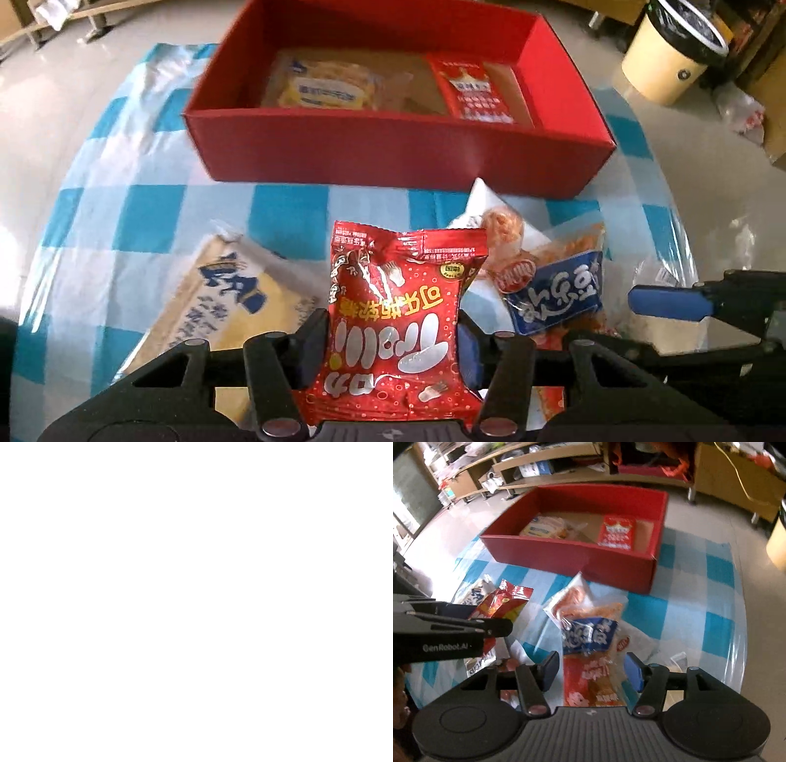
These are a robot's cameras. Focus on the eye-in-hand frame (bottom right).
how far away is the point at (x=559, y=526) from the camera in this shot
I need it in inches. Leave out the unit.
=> 11.4
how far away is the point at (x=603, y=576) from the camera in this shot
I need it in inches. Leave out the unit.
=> 8.8
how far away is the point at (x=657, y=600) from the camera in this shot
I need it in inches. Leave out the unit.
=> 8.9
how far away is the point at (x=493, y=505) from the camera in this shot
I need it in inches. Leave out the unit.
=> 40.5
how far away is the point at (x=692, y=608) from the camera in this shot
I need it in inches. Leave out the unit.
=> 8.4
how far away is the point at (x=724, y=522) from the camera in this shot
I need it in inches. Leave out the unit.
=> 24.2
